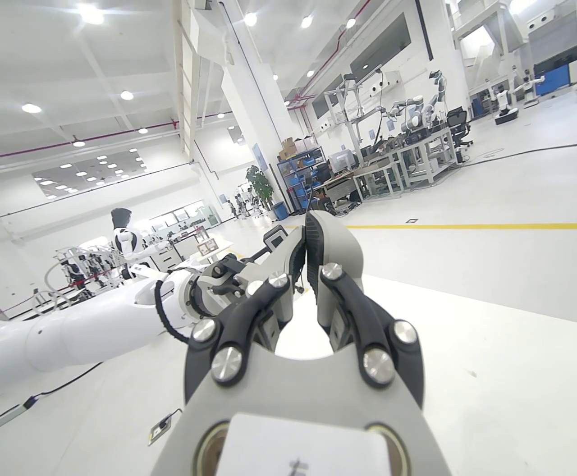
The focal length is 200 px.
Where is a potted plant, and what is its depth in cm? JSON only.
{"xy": [257, 178], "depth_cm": 516.8}
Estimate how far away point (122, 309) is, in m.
0.291
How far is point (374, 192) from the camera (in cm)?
433.0
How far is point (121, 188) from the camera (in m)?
5.820
